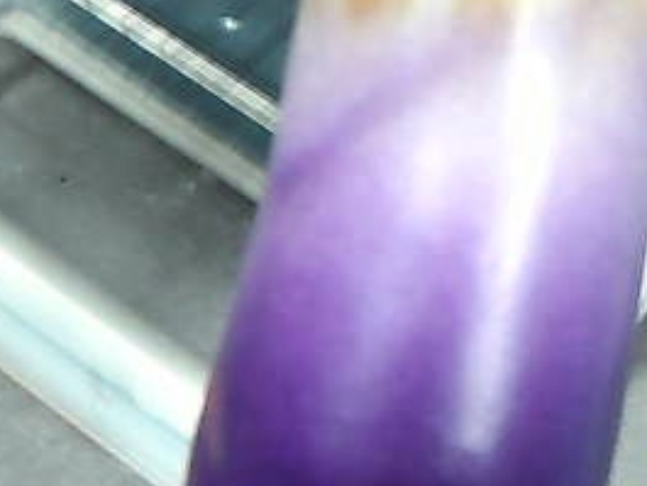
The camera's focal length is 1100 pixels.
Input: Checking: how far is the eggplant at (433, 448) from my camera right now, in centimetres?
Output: 8.0 cm.
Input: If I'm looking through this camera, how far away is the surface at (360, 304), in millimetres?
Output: 82 mm.
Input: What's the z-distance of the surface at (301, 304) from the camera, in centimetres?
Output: 8.4 cm.
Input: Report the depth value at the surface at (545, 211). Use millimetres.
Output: 84 mm.
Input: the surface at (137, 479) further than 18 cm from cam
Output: Yep.
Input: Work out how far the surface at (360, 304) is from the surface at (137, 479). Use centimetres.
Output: 38.8 cm.
